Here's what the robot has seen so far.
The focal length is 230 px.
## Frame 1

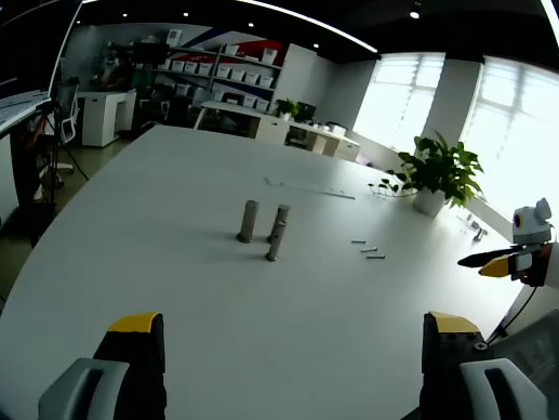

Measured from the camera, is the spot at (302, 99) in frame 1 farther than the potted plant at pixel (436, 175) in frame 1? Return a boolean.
true
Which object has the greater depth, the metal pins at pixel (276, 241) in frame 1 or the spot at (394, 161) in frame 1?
spot at (394, 161) in frame 1
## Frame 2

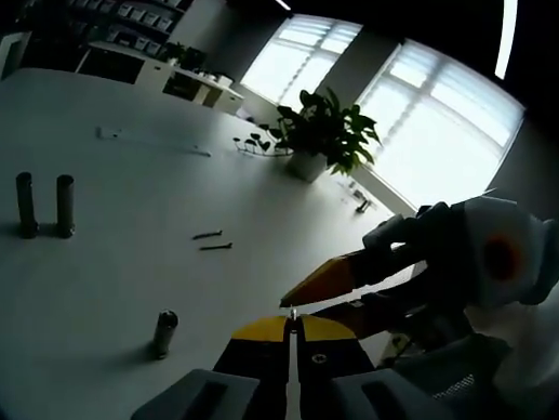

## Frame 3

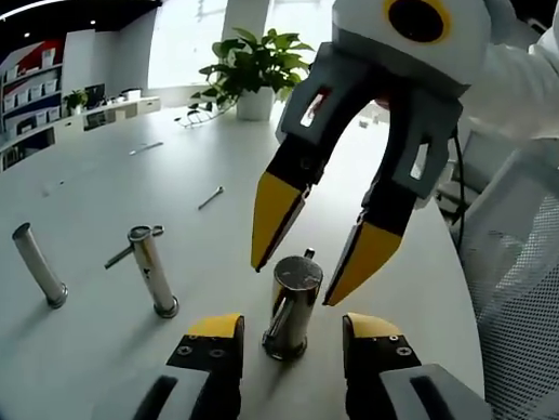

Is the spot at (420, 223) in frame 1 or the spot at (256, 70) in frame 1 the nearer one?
spot at (420, 223) in frame 1
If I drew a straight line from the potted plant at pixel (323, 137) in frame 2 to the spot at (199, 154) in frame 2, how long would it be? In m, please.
0.448
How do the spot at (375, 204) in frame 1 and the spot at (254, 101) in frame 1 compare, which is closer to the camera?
spot at (375, 204) in frame 1
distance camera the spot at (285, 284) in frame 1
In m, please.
0.297
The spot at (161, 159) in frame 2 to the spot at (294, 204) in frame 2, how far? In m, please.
0.354
